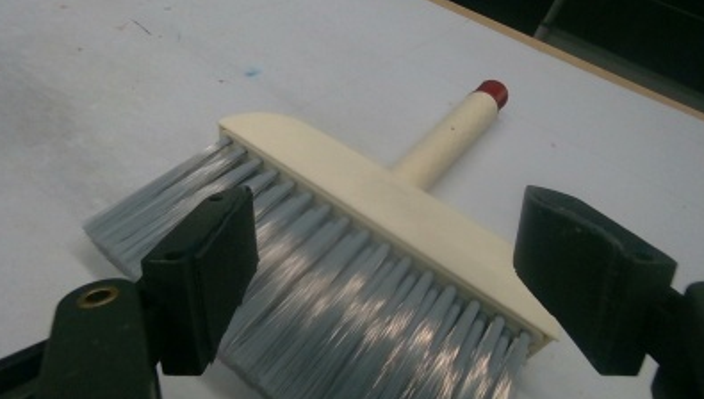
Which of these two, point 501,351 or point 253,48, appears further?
point 253,48

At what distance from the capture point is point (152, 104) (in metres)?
0.208

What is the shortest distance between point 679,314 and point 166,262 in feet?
0.285

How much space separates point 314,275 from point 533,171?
0.535 ft

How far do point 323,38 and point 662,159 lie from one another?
270 millimetres

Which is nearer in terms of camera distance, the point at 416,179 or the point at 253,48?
the point at 416,179

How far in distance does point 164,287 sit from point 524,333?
0.123 m

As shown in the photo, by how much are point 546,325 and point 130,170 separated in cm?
18.2

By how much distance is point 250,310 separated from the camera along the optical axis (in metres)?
0.131

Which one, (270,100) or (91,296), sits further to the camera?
(270,100)

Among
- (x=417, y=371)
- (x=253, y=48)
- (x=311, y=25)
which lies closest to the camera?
(x=417, y=371)

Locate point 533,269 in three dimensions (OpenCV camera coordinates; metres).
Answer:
(0.044, 0.017, 0.092)

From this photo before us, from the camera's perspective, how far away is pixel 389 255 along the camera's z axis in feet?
0.507

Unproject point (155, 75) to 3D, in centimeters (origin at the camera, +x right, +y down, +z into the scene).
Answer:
(-11.5, -7.3, 22.6)

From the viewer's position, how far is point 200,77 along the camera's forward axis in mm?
235

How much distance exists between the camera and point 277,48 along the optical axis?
10.96 inches

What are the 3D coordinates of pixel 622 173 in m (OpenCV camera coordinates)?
(0.182, -0.017, 0.257)

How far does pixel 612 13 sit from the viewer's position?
1331 millimetres

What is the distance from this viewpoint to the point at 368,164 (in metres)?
0.176

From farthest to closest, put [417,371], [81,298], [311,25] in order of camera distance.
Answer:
1. [311,25]
2. [417,371]
3. [81,298]

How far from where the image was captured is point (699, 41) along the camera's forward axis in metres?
1.256

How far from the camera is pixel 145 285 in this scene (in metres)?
0.068

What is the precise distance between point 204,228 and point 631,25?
1710 mm
